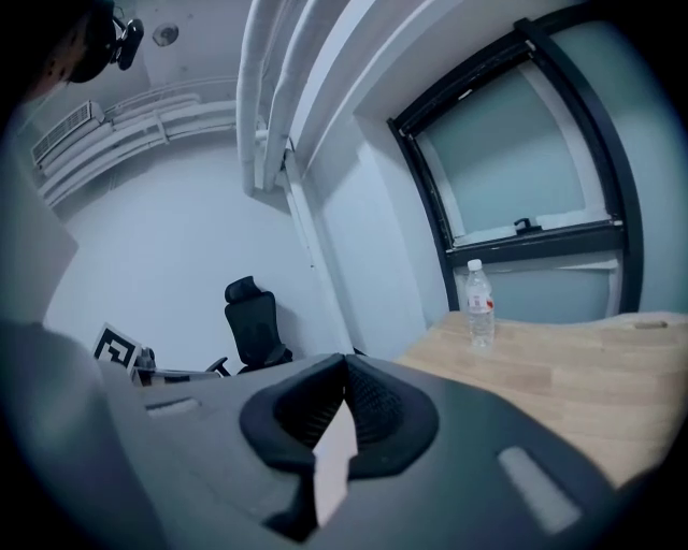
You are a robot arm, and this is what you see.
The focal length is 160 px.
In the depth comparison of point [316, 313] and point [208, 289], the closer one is point [208, 289].
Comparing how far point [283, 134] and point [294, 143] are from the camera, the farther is point [294, 143].
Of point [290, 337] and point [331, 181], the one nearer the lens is point [331, 181].
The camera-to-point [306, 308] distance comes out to 1.63 m.
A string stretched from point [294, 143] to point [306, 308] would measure 1.54 m.
